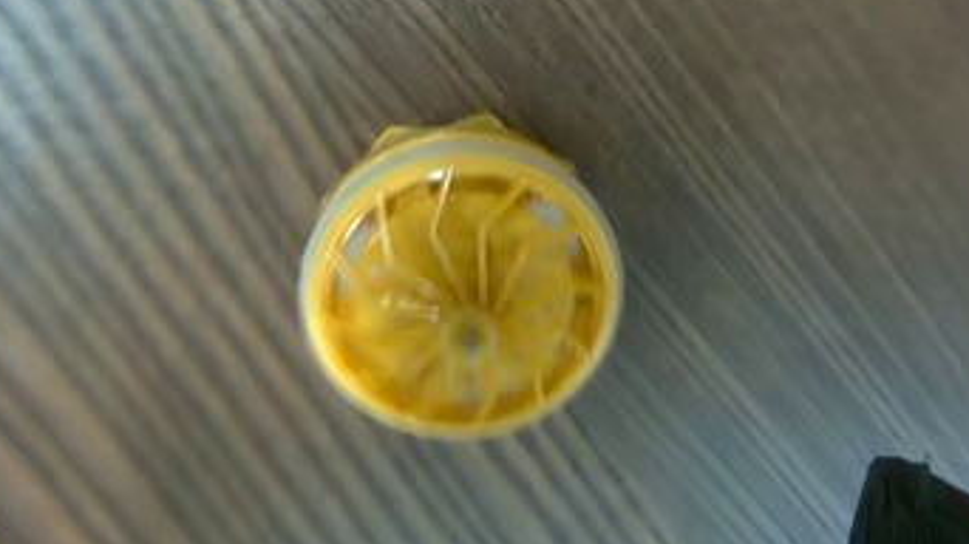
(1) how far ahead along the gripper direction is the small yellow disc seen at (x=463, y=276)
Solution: ~5.2 cm
